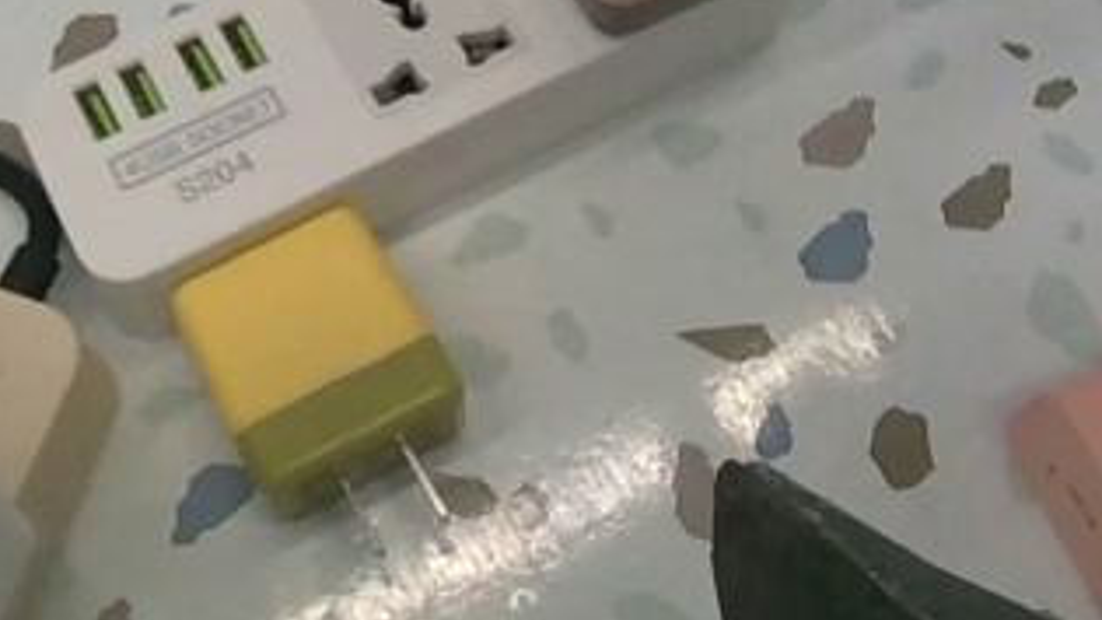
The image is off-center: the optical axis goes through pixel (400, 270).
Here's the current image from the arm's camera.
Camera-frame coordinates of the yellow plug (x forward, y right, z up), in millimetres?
[243, -12, -20]
